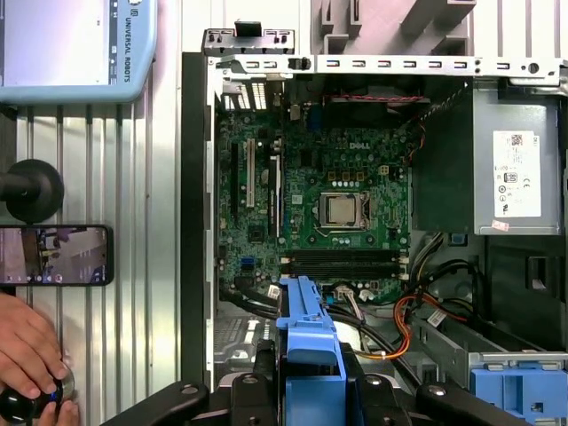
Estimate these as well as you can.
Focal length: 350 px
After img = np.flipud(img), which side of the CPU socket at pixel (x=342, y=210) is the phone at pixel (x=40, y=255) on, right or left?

left

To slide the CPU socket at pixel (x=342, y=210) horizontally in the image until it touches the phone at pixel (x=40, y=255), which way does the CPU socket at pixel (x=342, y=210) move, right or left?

left

